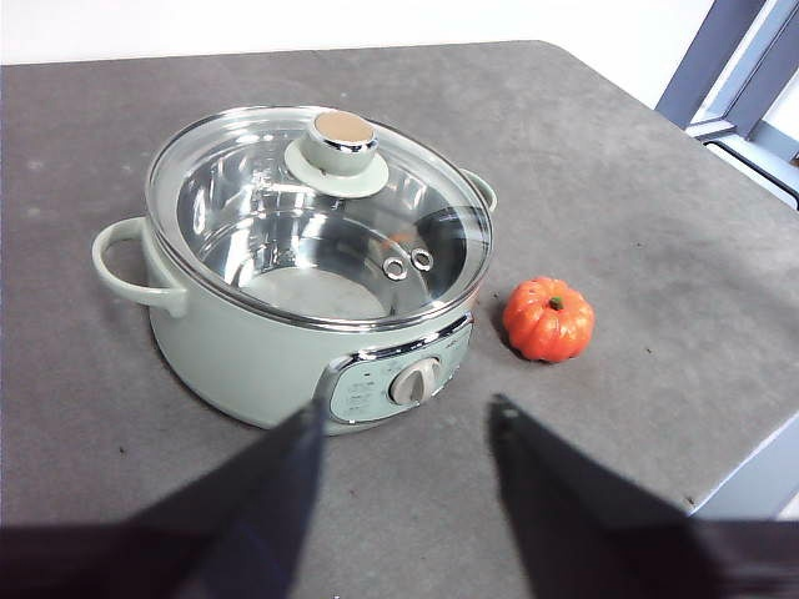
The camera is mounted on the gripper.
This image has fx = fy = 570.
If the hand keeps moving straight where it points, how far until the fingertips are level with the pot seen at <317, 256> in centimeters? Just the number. 39.4
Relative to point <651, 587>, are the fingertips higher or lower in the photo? higher
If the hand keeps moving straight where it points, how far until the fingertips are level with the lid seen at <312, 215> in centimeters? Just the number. 37.3
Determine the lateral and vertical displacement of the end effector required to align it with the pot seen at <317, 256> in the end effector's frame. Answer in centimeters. left 8.5, down 7.5
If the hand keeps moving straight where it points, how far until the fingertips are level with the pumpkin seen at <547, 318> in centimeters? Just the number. 34.9
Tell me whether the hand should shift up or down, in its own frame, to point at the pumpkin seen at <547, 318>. down
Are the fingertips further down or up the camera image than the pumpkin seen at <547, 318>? down
